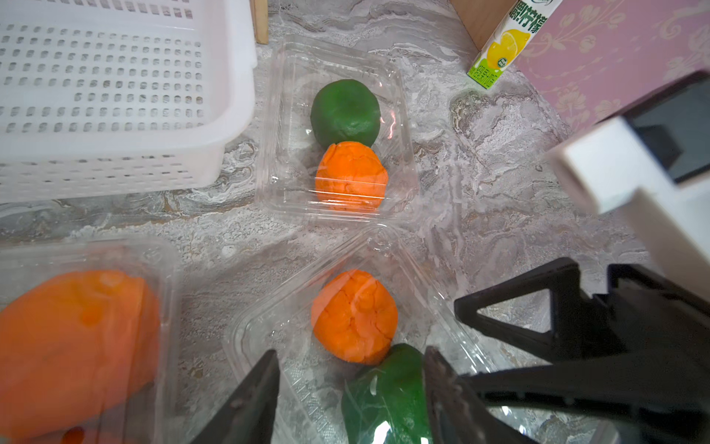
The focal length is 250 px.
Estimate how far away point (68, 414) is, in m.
0.110
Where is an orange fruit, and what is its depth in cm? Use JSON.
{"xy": [80, 330], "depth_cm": 11.4}
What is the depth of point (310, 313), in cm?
21.2
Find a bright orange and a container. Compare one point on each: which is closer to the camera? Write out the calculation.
Bright orange: at (353, 310), depth ≈ 18.0 cm
Container: at (309, 63), depth ≈ 32.7 cm
Depths: 18.0 < 32.7
Closer: bright orange
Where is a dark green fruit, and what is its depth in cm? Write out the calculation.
Location: (346, 107)
Edges: (310, 115), (380, 112)
Span in the image = √((380 − 310)² + (115 − 112)²) = 70 px
Real span ≈ 7.0 cm
Depth = focal length × real span / span in the image = 250 × 7.0 / 70 = 25.0 cm
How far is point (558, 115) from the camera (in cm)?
44.5
